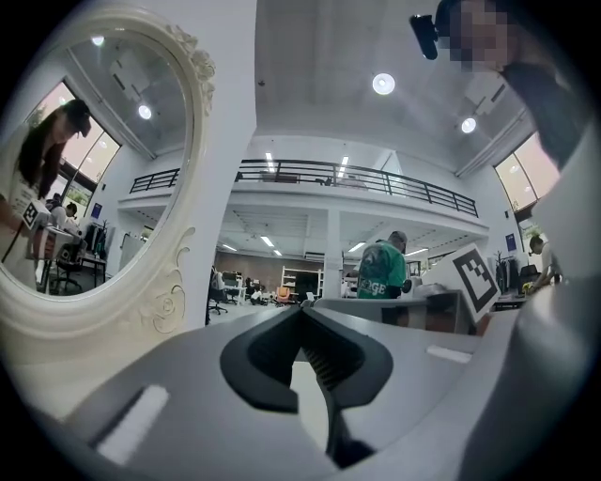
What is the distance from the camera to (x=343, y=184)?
2.943 metres

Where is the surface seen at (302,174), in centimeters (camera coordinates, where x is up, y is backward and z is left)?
(147.3, -308.3, -8.3)

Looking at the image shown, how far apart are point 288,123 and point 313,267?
5.046 m

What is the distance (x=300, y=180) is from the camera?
2.996 metres

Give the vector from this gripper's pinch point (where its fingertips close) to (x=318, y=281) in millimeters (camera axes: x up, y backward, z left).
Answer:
(-1667, -5404, -775)

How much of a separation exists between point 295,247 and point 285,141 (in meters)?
3.652

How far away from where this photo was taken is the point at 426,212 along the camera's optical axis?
2651 mm

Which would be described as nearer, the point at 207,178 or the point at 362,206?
the point at 207,178

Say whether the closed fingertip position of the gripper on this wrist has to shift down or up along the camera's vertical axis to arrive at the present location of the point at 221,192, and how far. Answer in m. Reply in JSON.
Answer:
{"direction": "up", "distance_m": 0.260}

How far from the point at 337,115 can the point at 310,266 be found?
520.1 centimetres

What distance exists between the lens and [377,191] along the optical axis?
299.4 cm

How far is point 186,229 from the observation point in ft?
1.121

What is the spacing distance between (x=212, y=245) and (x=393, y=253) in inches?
52.61

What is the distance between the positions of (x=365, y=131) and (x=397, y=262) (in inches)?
154.34

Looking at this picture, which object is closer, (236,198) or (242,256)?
(236,198)

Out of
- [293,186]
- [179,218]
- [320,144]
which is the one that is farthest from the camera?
[320,144]

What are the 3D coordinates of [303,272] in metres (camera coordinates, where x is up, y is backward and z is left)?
(-1.381, -5.579, -0.181)

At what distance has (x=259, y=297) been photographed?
521.5 centimetres

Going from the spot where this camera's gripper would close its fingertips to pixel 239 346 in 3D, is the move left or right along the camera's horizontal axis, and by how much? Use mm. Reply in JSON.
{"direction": "left", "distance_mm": 36}

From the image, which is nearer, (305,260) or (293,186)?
(293,186)

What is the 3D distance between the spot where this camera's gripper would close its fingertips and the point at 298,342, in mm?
32

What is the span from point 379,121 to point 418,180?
1923 millimetres

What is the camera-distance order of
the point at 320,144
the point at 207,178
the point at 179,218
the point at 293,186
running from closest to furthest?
the point at 179,218
the point at 207,178
the point at 293,186
the point at 320,144

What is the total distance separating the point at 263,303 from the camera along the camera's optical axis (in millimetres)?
5151

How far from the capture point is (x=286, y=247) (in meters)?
5.305

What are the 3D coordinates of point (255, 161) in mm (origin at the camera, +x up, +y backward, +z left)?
(1929, -3199, 1077)

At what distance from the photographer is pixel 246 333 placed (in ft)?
0.211
